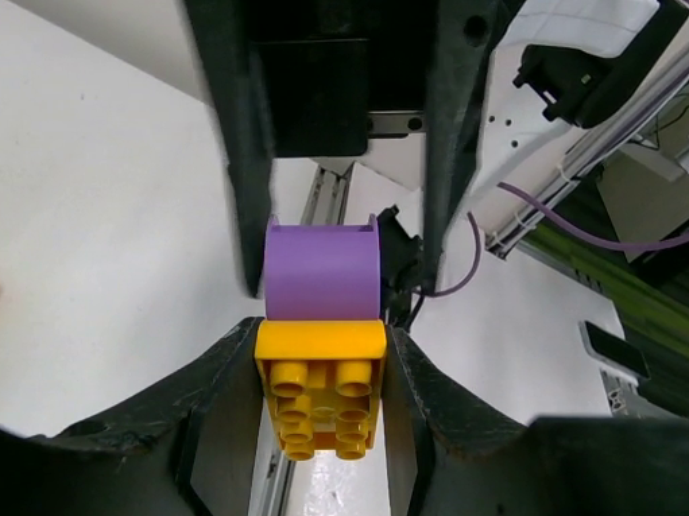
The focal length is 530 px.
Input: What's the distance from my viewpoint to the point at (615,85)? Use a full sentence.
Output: The distance between the camera and the point at (615,85) comes out to 45.7 cm.
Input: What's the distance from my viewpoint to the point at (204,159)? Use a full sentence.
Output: The distance between the camera and the point at (204,159) comes out to 74.5 cm.
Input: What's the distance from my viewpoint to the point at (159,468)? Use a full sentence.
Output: The distance between the camera and the point at (159,468) comes out to 6.4 cm.
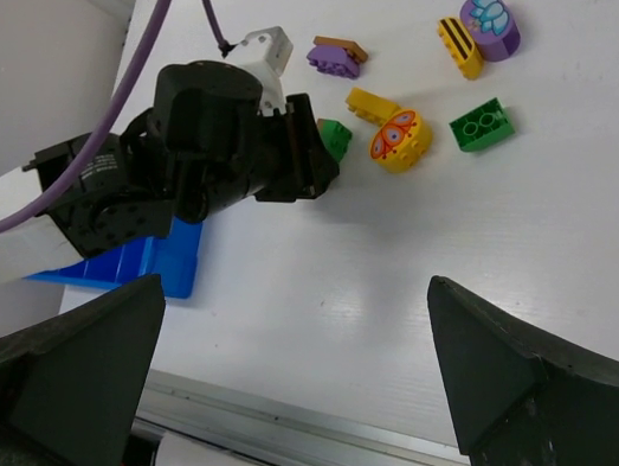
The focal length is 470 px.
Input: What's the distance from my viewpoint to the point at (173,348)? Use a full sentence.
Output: The distance between the camera and the point at (173,348) comes out to 61.9 cm.
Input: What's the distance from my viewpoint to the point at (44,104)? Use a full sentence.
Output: The distance between the camera and the point at (44,104) comes out to 85.5 cm.
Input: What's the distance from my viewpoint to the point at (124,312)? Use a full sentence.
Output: The distance between the camera and the point at (124,312) comes out to 12.0 cm.
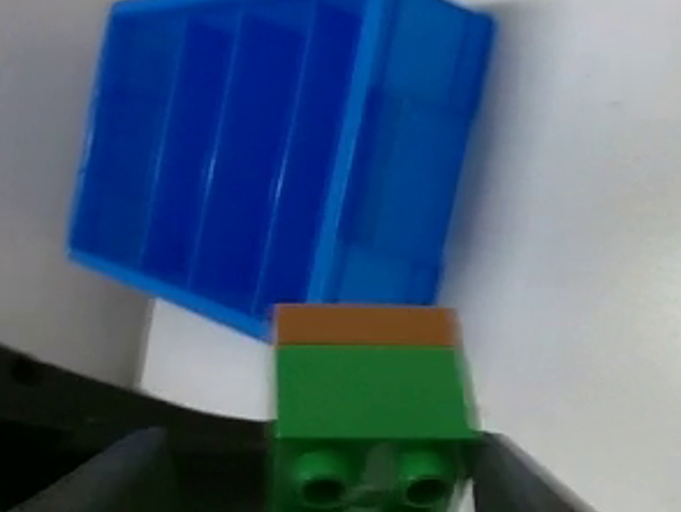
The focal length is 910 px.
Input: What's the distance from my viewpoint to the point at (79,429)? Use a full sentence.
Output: The distance between the camera and the point at (79,429) comes out to 18.0 cm.
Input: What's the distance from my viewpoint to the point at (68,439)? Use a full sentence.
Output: The distance between the camera and the point at (68,439) comes out to 18.0 cm.
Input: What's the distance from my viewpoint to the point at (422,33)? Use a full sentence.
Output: The distance between the camera and the point at (422,33) comes out to 45.9 cm.
